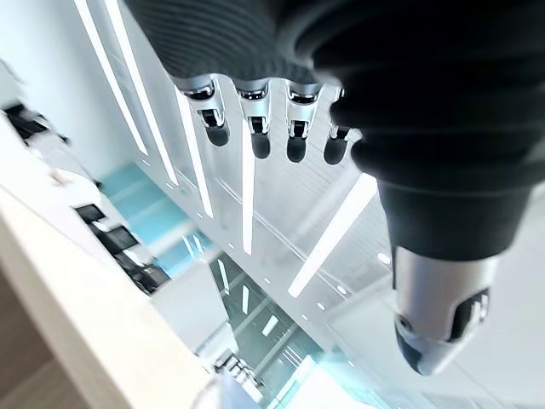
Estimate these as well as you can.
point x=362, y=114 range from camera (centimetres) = 6.0
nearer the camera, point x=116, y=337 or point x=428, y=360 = point x=428, y=360
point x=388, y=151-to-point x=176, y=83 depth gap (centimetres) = 4.1
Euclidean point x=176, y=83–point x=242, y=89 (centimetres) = 3.9
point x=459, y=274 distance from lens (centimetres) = 6.4
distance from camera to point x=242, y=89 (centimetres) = 13.1
